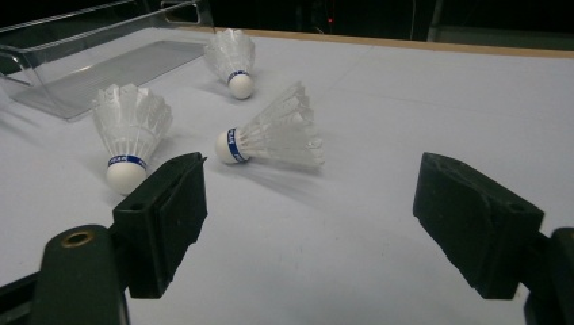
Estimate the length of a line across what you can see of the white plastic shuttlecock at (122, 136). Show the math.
True size ≈ 5.1 cm
Edges: (94, 123), (153, 150)
Size in pixels = √((153 − 94)² + (150 − 123)²) = 65 px
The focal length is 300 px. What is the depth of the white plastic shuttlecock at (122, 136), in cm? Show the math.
Distance = focal length × true size ÷ size in pixels = 300 × 5.1 ÷ 65 = 23.5 cm
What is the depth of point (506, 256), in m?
0.066
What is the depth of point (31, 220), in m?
0.202
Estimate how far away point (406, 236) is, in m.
0.167
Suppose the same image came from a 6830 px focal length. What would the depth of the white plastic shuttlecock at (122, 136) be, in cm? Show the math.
Distance = focal length × true size ÷ size in pixels = 6830 × 5.1 ÷ 65 = 535.9 cm
